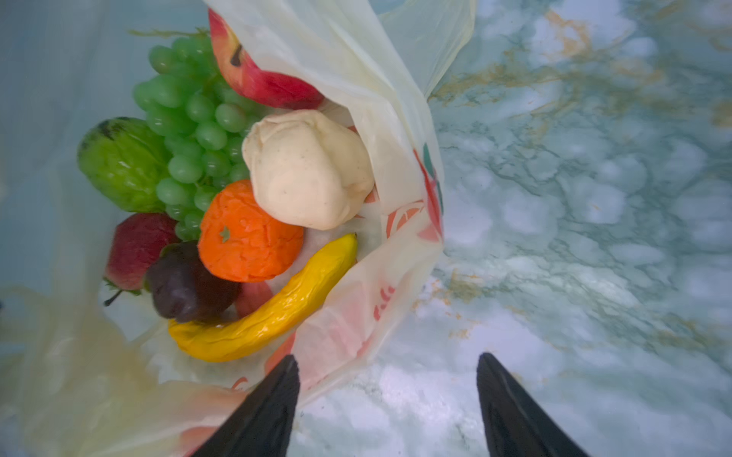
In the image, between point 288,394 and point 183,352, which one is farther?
point 183,352

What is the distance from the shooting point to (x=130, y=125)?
18.0 centimetres

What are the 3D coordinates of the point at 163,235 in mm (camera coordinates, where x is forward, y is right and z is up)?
(201, -177, -10)

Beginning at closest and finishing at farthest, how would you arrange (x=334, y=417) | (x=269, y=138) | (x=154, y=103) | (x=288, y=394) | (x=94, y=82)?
1. (x=288, y=394)
2. (x=269, y=138)
3. (x=154, y=103)
4. (x=334, y=417)
5. (x=94, y=82)

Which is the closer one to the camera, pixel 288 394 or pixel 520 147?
pixel 288 394

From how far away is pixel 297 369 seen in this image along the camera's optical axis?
0.086 meters

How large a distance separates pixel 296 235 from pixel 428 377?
13.0 centimetres

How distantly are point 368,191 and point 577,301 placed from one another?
14.0cm

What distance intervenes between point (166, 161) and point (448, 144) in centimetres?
20.3

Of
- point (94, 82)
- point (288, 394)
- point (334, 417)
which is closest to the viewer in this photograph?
point (288, 394)

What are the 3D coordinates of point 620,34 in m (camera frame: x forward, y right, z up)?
(0.147, 0.135, 0.102)

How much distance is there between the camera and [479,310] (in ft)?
0.548

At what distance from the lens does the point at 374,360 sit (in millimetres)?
187

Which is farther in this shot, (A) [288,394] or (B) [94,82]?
(B) [94,82]

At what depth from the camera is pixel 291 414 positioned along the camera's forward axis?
3.42 inches

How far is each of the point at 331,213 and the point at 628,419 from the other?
20.0 cm

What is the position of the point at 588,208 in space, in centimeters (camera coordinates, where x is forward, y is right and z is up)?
(15.0, 11.8, 0.8)

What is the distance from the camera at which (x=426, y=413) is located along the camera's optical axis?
17.6 cm

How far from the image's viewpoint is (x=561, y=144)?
0.508ft

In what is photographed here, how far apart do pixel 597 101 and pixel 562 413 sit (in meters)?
0.175

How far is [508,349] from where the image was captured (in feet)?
0.530

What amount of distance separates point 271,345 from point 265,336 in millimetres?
14

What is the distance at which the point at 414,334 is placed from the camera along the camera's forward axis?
7.05 inches
